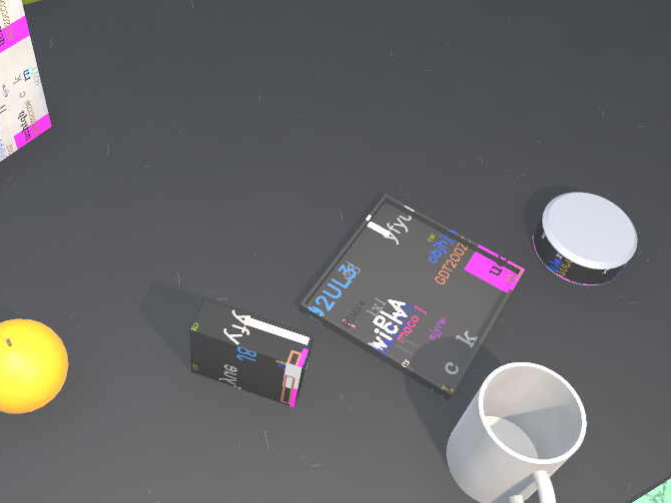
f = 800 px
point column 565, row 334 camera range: 69.2 centimeters
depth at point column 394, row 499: 59.0 centimeters
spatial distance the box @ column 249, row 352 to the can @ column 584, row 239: 32.3 centimeters
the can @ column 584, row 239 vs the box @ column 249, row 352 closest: The box
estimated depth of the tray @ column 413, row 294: 69.2 centimeters
